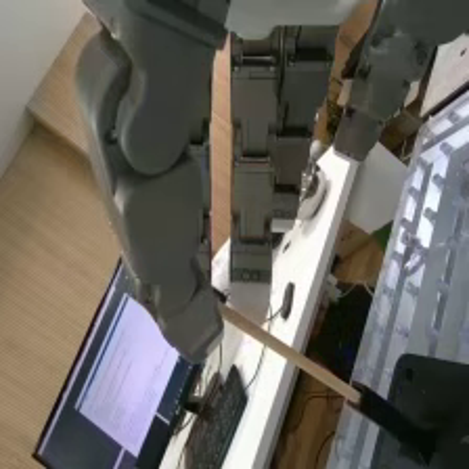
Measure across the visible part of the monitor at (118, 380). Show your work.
True size ≈ 31.9 cm
Edge pixels: (76, 362), (181, 409)
Size in the image = √((181 − 76)² + (409 − 362)²) = 115 px
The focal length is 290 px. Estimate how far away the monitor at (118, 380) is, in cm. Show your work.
Depth = focal length × true size / size in the image = 290 × 31.9 / 115 = 80.4 cm
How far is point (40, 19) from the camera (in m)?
2.298
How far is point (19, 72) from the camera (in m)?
2.273
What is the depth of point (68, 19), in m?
2.582
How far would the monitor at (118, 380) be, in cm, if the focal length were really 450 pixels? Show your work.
Depth = focal length × true size / size in the image = 450 × 31.9 / 115 = 124.8 cm
